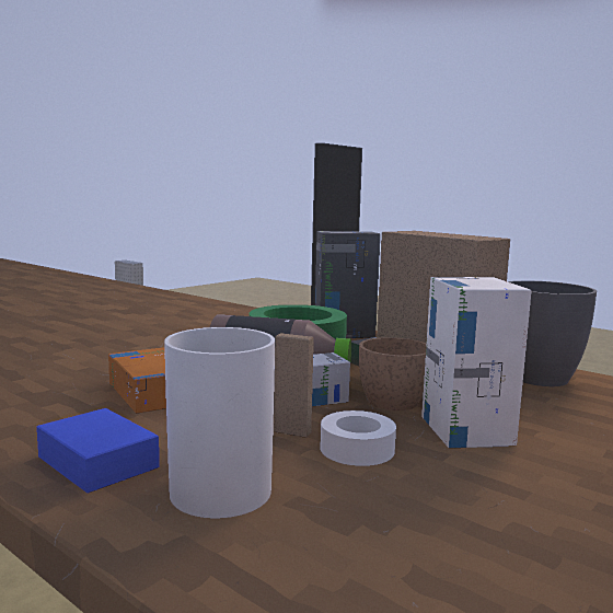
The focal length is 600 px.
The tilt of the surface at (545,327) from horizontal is 86 deg.
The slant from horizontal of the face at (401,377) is 85 deg.
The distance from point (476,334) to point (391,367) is 9 centimetres.
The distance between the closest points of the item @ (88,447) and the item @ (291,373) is 10 centimetres.
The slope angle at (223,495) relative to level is 89 deg.
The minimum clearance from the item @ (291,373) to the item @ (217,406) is 6 centimetres.
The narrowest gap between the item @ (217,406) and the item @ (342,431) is 5 centimetres.
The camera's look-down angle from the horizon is 11 deg.
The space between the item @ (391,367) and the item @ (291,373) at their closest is 7 centimetres.
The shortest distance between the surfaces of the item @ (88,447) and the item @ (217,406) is 2 centimetres.
